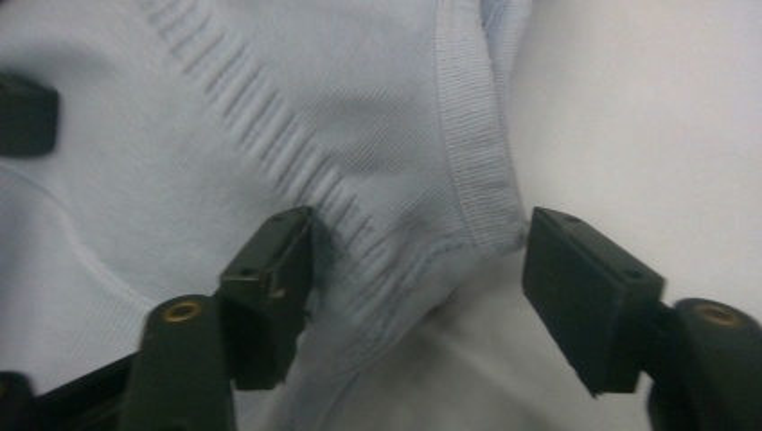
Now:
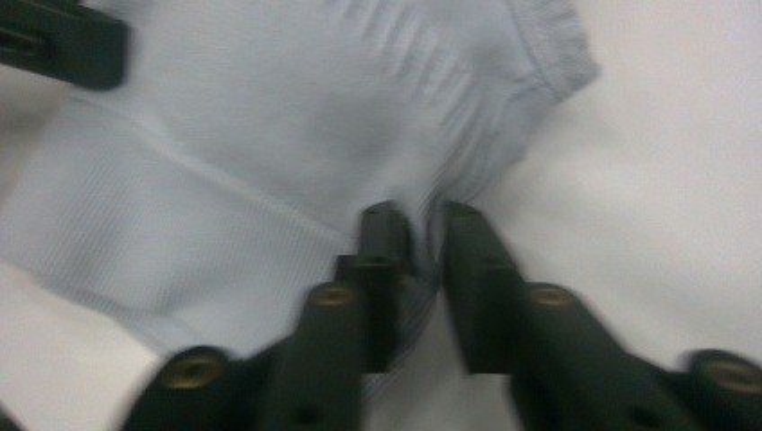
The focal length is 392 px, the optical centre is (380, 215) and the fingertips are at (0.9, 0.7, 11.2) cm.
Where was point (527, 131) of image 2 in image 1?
[446, 290]
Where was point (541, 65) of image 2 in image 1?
[471, 227]
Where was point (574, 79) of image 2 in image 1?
[501, 246]
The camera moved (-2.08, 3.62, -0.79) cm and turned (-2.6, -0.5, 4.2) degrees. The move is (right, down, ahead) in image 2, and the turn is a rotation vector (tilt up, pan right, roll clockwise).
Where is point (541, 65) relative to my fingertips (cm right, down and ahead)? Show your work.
Same point in image 1: (471, 227)
Lens distortion: small
With the camera's turn undone = (471, 227) rotated by (2.6, 0.5, -4.2) degrees = (475, 202)
Shift in y = 202 − 65 = 137 px
Pixels from centre = 202 − 215 = -13 px
Depth = (focal length × move down − pixels from centre × move ahead) ÷ shift = (392 × 3.62 − (-13) × (-0.79)) ÷ 137 = (1419.04 − 10.27) ÷ 137 = 1408.77 ÷ 137 = 10.3 cm
Right of the camera = (x − centre x) × depth ÷ focal length = (541 − 380) × 10.3 ÷ 392 = 4.2 cm
Down from the camera = (y − centre y) × depth ÷ focal length = (65 − 215) × 10.3 ÷ 392 = -3.9 cm
From the fingertips = (right, down, depth) − fingertips = (4.2, -3.9, 10.3) − (0.9, 0.7, 11.2) = (3.3, -4.6, -0.9) cm
Would closing now pinch that exact spot? no
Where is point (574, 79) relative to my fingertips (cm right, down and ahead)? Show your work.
Same point in image 1: (501, 246)
Lens distortion: small
With the camera's turn undone = (501, 246) rotated by (2.6, 0.5, -4.2) degrees = (506, 219)
Shift in y = 219 − 79 = 140 px
Pixels from centre = 219 − 215 = 4 px
Depth = (focal length × move down − pixels from centre × move ahead) ÷ shift = (392 × 3.62 − 4 × (-0.79)) ÷ 140 = (1419.04 − (-3.16)) ÷ 140 = 1422.2 ÷ 140 = 10.2 cm
Right of the camera = (x − centre x) × depth ÷ focal length = (574 − 380) × 10.2 ÷ 392 = 5.0 cm
Down from the camera = (y − centre y) × depth ÷ focal length = (79 − 215) × 10.2 ÷ 392 = -3.5 cm
From the fingertips = (right, down, depth) − fingertips = (5.0, -3.5, 10.2) − (0.9, 0.7, 11.2) = (4.1, -4.2, -1.0) cm
Would closing now pinch that exact spot? no
